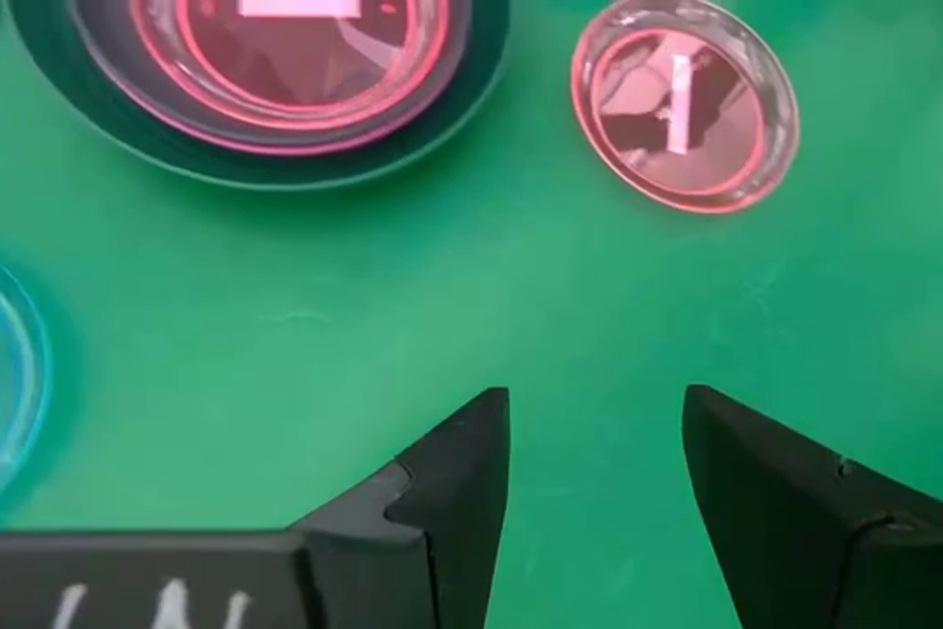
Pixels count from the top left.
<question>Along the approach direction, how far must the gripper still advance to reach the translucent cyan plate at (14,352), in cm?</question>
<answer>14.4 cm</answer>
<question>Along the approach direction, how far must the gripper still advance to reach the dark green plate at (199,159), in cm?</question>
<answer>18.4 cm</answer>
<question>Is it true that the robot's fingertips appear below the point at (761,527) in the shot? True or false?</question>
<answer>false</answer>
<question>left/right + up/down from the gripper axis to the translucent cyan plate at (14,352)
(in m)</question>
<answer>left: 0.257 m / down: 0.048 m</answer>
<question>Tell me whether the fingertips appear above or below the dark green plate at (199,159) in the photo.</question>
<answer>below</answer>
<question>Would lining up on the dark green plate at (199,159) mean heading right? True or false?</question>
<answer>false</answer>
